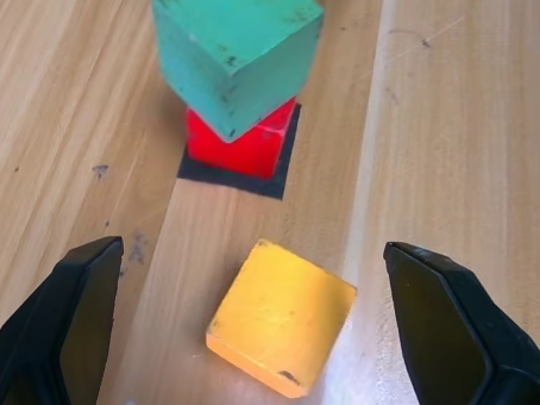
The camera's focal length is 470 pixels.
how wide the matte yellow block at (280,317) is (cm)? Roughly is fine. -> 4 cm
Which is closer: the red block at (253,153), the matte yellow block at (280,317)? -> The matte yellow block
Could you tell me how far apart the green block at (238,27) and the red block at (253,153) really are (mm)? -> 62 mm
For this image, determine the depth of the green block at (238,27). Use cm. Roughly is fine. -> 15 cm
